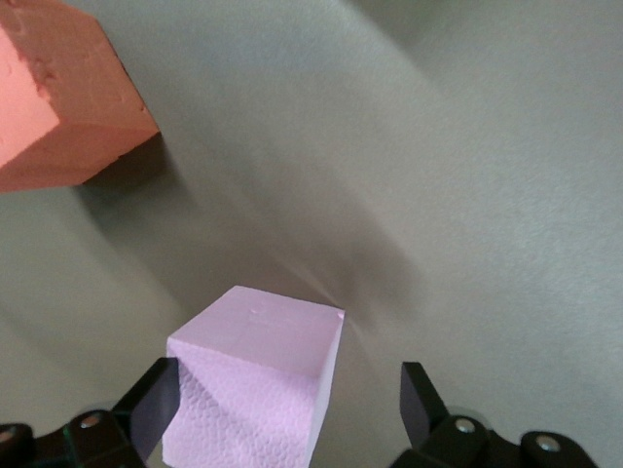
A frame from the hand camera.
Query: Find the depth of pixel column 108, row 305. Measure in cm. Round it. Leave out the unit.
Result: 22
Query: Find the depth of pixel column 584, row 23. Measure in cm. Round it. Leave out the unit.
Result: 14
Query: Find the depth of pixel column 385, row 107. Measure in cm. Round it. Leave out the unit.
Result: 17
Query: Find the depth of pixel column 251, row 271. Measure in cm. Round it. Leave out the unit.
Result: 20
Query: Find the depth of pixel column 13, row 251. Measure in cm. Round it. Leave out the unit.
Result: 22
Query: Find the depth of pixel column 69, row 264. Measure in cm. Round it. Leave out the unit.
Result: 22
